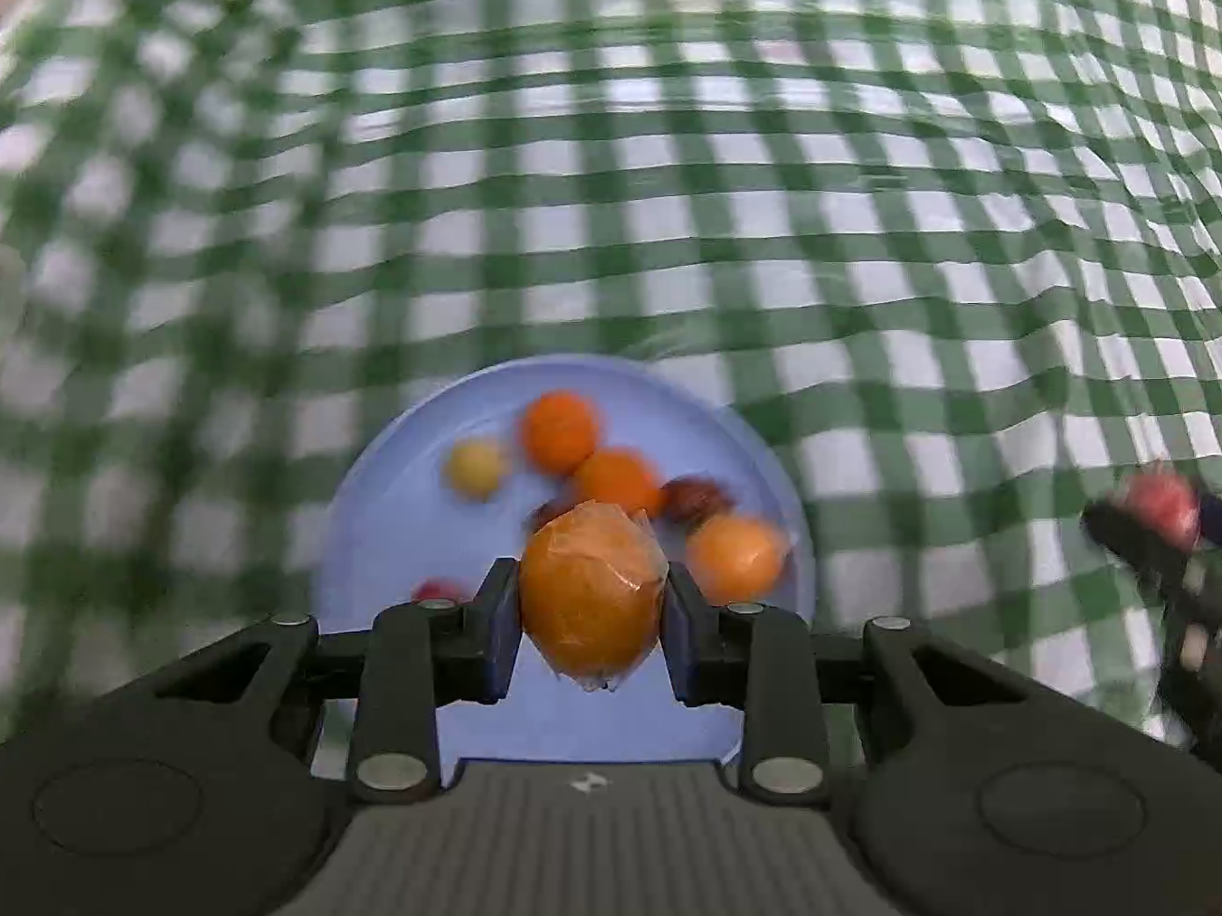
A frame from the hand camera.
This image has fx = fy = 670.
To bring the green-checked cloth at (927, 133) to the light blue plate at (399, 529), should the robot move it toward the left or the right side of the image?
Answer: left
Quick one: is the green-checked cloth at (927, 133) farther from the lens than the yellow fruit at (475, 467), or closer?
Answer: farther
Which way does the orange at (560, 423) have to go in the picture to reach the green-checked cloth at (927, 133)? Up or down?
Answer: up
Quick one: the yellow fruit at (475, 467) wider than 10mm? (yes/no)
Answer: yes
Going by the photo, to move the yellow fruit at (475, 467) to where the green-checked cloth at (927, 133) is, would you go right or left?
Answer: right
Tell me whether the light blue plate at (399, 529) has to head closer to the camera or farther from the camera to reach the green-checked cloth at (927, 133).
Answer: farther
